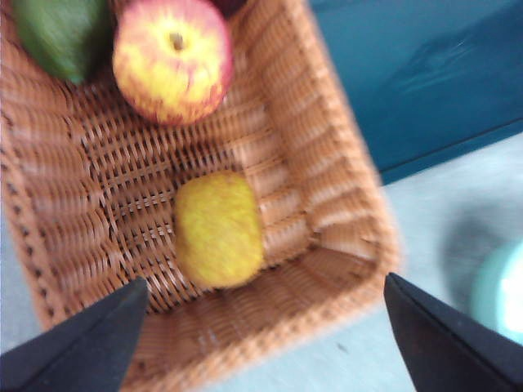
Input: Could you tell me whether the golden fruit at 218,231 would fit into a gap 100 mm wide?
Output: Yes
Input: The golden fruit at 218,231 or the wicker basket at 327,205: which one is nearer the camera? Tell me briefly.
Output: The golden fruit, by the look of it.
